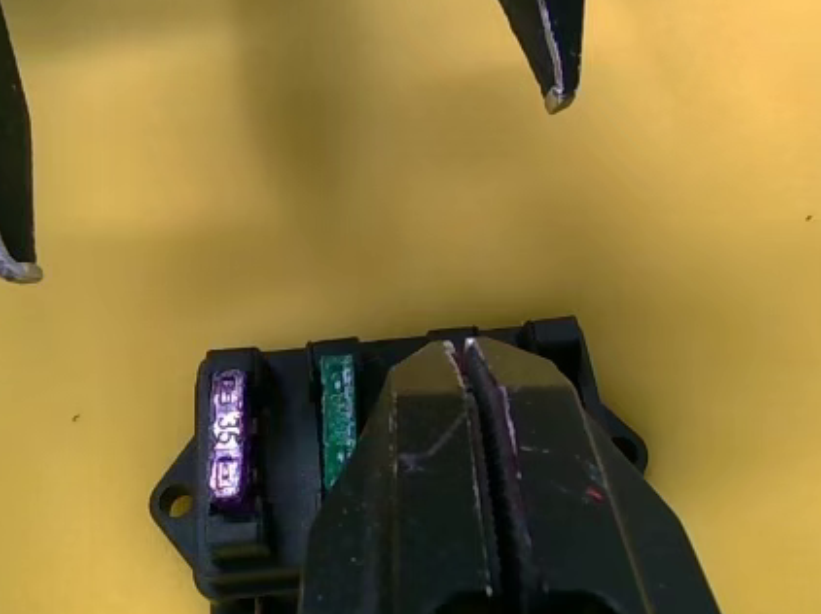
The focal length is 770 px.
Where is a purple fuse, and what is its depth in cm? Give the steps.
Position in the image: (228, 391)
Edges: (230, 372), (230, 511)
Apparent size = 511 - 372 = 139 px
Physical size ~ 2.2 cm
Depth = focal length * physical size / apparent size = 770 * 2.2 / 139 = 12.2 cm
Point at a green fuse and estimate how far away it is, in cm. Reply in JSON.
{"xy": [337, 368], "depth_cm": 12.1}
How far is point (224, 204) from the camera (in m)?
0.155
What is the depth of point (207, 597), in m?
0.114
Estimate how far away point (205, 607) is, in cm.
12.2
